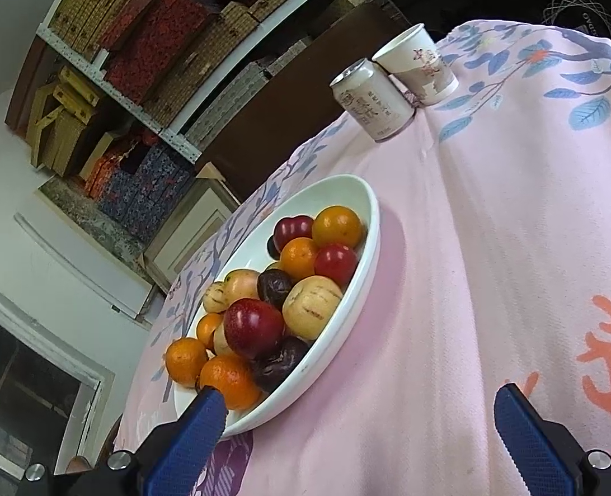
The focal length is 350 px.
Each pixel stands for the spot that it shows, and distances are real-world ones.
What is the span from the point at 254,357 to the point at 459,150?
0.702 ft

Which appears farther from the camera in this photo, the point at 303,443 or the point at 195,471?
the point at 303,443

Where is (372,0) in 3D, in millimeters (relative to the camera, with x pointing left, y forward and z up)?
(-169, 880, 800)

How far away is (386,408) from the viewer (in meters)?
0.158

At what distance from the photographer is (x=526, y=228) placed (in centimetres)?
14.8

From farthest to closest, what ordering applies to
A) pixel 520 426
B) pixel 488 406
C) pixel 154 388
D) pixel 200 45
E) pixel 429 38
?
pixel 200 45 > pixel 154 388 > pixel 429 38 > pixel 488 406 > pixel 520 426

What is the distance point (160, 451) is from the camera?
72 millimetres

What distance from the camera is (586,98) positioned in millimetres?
158

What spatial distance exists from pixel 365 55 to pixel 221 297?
0.970 metres

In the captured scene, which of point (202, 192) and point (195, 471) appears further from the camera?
point (202, 192)

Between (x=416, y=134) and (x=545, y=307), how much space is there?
260 mm

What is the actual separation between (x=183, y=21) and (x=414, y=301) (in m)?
1.157

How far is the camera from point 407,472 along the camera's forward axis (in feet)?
0.404

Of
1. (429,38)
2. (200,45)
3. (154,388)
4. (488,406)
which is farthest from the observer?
(200,45)

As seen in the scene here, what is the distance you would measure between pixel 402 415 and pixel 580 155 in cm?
17.3

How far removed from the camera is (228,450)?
0.238m

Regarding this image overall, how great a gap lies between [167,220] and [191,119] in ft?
1.558

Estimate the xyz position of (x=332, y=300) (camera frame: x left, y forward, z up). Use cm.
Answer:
(-1.6, 20.2, -3.1)

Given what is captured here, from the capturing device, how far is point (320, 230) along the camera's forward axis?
0.255m

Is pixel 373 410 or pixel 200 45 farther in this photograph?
pixel 200 45

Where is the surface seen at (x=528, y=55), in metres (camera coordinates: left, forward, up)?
(-0.198, 0.240, 0.194)

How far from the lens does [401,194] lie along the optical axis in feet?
0.907

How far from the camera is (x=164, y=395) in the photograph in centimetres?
42.9
